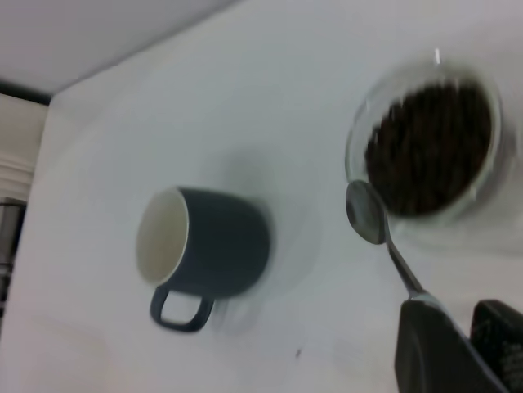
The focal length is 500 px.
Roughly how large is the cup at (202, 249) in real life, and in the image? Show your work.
Actual size ≈ 12.9 cm
Edges: (191, 332), (210, 191)
Size in pixels = √((210 − 191)² + (332 − 191)²) = 142 px
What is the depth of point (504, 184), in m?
0.278
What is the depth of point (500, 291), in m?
0.291
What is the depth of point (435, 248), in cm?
32.4
